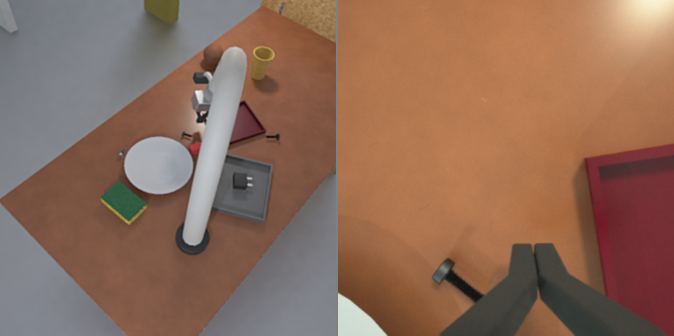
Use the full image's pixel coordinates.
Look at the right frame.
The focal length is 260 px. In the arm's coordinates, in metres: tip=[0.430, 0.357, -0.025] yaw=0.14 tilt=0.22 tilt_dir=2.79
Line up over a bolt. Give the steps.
Bolt: at (456, 280)
Where the gripper would land: (538, 237)
Error right in the picture ≈ -0.048 m
Error up in the picture ≈ -0.026 m
Picture right, in the arm's axes = (cos(yaw), sin(yaw)) = (cos(0.14), sin(0.14)) = (0.990, 0.140)
Picture up, in the arm's axes = (-sin(yaw), cos(yaw)) = (-0.140, 0.990)
Move = error right × picture right + error up × picture up = -0.048 × (0.990, 0.140) + (-0.026) × (-0.140, 0.990) = (-0.044, -0.032) m
Target = tip + move = (0.430, 0.357) + (-0.044, -0.032) = (0.386, 0.325) m
Distance to move = √((-0.044)² + (-0.032)²) = 0.054 m
Already lined up (within 0.02 m)? 0.054 ≥ 0.02, so no
